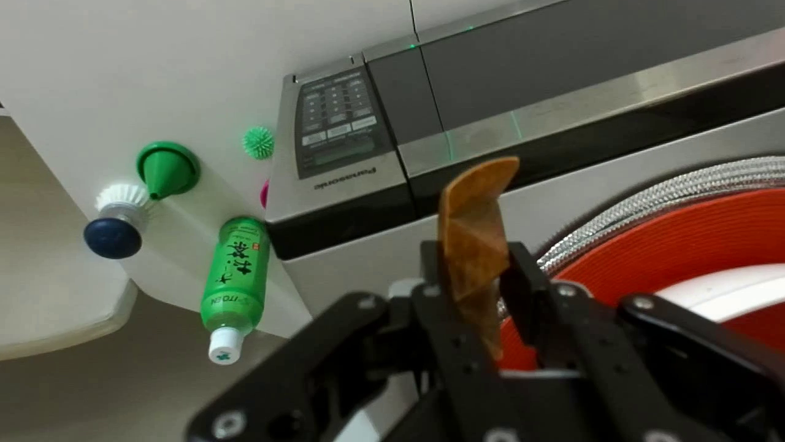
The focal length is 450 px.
[request] What gripper opening do I need for the green bottle at pixel (233, 299) in metres? A rough figure will do.
[reply] 0.07 meters
[request] What's the range from the camera to the green bottle at pixel (233, 299) in metres? A rough figure will do.
[reply] 0.49 meters
